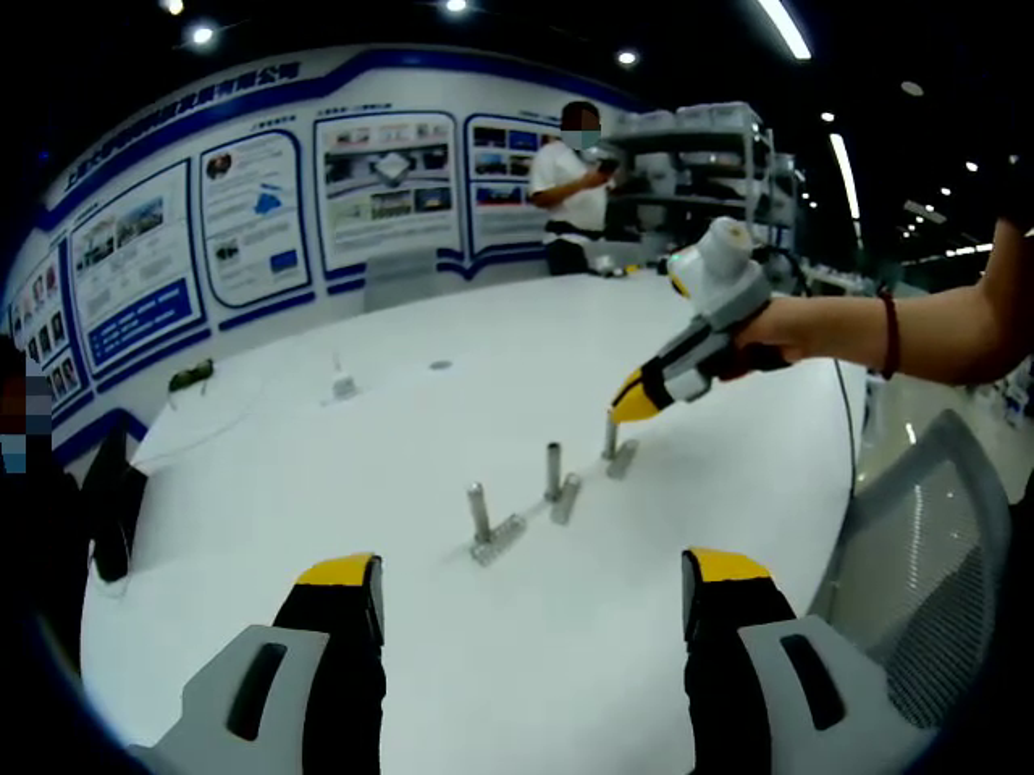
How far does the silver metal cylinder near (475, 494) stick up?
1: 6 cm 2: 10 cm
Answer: 1
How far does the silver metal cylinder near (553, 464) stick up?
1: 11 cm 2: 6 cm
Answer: 2
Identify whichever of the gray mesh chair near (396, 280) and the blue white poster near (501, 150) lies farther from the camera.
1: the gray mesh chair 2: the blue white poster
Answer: 2
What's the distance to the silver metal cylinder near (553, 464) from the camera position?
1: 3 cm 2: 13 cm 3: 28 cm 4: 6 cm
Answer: 3
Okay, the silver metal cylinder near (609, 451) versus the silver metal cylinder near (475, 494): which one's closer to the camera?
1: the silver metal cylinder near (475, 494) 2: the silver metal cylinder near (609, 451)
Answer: 1
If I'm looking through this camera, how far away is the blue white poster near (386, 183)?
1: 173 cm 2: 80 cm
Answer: 1
